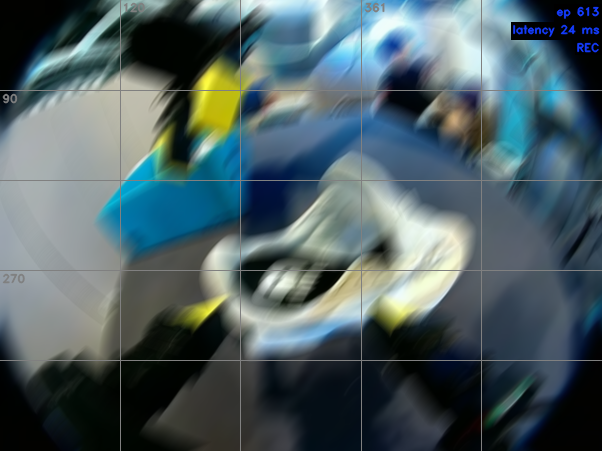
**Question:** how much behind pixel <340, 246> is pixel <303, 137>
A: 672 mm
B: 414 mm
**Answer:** B: 414 mm

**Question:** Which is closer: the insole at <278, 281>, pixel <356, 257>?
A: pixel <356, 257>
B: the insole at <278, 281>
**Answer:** B: the insole at <278, 281>

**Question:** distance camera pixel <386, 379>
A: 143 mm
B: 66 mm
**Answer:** A: 143 mm

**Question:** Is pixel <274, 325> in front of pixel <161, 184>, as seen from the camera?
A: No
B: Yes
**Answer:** B: Yes

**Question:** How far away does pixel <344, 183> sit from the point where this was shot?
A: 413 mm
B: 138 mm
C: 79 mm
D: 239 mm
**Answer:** B: 138 mm

